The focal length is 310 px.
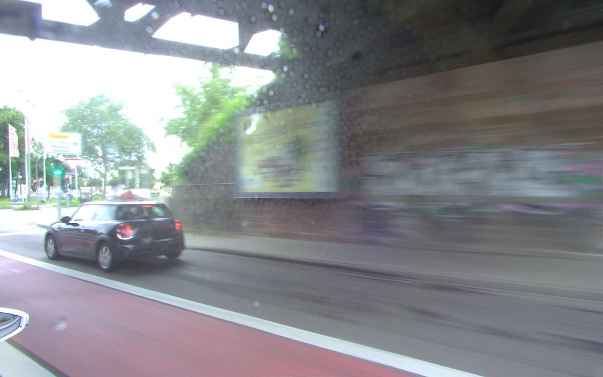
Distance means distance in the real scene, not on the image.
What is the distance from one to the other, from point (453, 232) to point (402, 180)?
1.69 m

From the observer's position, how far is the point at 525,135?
6.52 metres

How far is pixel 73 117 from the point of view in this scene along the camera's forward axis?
36900 mm

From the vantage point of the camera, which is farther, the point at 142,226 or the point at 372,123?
the point at 372,123

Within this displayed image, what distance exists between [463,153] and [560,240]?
2.50 m

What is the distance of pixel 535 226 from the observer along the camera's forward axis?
641cm

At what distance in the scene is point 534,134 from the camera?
646 cm

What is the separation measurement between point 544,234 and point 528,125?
2.20 meters

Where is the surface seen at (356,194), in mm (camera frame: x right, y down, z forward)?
(1513, 10, 8551)

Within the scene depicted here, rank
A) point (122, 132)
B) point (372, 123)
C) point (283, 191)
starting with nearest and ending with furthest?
point (372, 123) → point (283, 191) → point (122, 132)

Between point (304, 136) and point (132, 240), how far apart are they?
17.1 ft

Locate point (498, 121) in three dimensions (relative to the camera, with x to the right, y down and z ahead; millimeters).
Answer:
(4313, -1533, 6762)

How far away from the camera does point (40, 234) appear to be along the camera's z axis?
12183 mm

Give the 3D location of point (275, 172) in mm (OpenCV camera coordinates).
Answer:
(-819, -652, 9629)

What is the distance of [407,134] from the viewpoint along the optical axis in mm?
7776

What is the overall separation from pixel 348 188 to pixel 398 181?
1.40 meters

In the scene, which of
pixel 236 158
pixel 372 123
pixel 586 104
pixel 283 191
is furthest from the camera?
pixel 236 158

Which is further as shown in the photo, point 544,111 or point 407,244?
point 407,244

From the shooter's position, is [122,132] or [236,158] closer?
[236,158]

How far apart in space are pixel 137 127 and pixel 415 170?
39791 mm

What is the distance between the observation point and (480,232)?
692 centimetres

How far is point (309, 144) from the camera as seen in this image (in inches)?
353

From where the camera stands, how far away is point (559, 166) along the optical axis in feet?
20.5
